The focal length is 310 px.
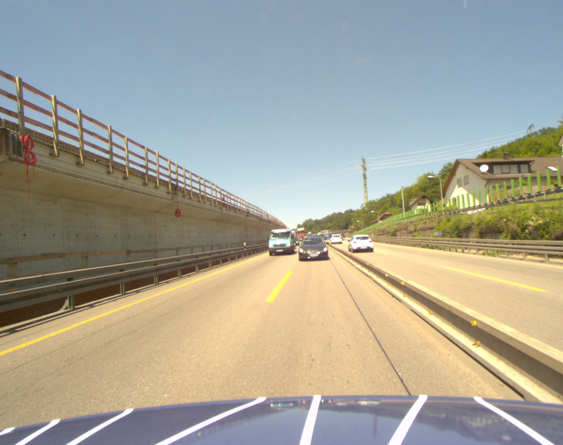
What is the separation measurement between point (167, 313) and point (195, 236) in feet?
59.7

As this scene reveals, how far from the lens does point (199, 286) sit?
37.8 feet

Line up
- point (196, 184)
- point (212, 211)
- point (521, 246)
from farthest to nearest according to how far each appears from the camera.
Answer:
point (212, 211) > point (196, 184) > point (521, 246)

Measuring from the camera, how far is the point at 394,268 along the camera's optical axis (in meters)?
13.5

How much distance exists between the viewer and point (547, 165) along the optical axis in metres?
42.3

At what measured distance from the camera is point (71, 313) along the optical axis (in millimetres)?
8003

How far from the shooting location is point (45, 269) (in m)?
11.8

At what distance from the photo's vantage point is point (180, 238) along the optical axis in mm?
22543

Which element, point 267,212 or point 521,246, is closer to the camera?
point 521,246

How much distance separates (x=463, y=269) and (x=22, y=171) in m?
15.1

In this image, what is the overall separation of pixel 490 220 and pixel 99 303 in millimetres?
20333

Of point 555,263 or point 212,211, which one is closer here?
point 555,263

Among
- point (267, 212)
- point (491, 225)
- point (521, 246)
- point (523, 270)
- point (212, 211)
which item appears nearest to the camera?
point (523, 270)

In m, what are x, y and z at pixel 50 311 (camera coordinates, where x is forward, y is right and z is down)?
(8.22, -5.52, 2.20)

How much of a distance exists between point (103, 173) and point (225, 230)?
19.8 metres

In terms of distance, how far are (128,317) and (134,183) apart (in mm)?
9780

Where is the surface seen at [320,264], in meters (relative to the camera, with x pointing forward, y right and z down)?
(17.22, 2.29, 2.35)

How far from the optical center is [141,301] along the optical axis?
9.22 meters

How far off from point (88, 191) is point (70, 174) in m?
1.28

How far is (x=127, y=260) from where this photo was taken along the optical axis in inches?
643

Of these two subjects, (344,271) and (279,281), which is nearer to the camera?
(279,281)

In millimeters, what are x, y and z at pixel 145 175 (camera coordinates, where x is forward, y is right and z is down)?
(16358, -6506, -2251)

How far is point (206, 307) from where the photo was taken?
7.79m
